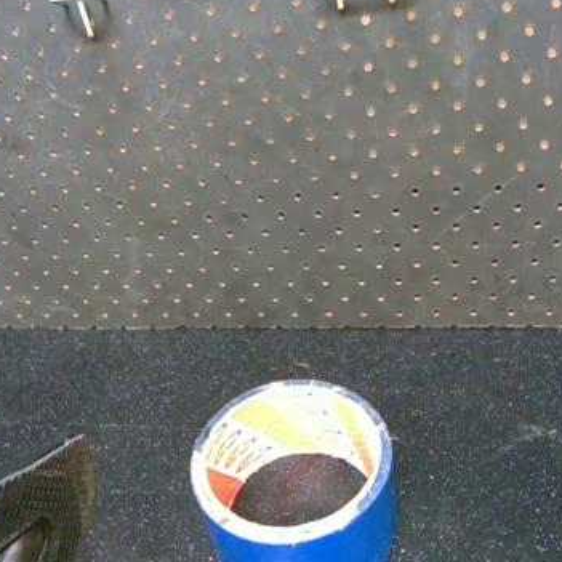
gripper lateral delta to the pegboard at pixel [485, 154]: right by 8.8 centimetres
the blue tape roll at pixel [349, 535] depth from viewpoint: 20.2 centimetres
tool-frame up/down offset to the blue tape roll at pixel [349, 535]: down by 10.9 centimetres
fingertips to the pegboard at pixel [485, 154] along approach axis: 25.0 centimetres
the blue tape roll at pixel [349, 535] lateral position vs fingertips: right by 0.4 centimetres
